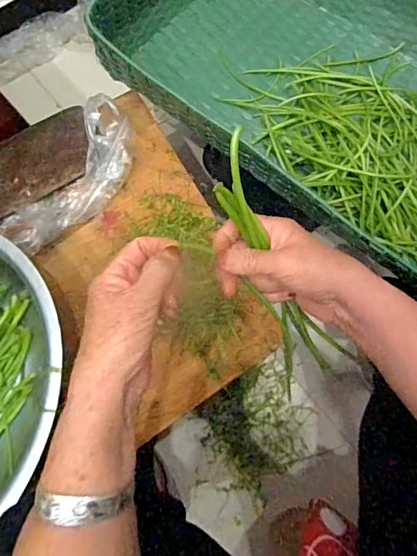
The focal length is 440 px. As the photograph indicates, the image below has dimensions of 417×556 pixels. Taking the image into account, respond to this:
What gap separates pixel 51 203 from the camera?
1.916ft

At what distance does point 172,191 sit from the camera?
1.936ft

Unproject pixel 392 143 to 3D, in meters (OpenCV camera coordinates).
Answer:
(0.264, -0.192, 0.584)

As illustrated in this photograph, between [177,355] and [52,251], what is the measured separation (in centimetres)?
20.7

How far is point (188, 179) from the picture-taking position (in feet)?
1.947

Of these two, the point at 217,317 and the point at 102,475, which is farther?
the point at 217,317

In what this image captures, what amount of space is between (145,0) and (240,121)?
23.6cm

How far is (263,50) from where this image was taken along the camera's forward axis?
659mm

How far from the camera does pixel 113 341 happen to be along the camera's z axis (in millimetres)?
309

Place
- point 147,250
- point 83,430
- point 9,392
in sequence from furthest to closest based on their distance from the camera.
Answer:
point 9,392 → point 147,250 → point 83,430

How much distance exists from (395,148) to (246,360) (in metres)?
0.350

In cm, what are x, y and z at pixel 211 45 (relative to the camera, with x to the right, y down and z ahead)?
(0.2, -38.4, 65.8)

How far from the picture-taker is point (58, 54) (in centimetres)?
89.8

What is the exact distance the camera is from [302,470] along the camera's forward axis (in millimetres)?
786

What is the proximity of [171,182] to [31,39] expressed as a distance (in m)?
0.571

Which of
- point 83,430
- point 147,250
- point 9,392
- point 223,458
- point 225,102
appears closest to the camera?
point 83,430

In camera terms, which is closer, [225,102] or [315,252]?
[315,252]

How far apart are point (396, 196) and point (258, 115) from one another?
0.233m

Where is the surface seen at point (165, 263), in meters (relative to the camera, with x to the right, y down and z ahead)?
(-0.030, -0.015, 0.330)

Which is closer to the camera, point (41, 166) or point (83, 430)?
point (83, 430)

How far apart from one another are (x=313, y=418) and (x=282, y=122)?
19.18 inches

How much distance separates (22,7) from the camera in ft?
2.738

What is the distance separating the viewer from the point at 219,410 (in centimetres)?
80.9
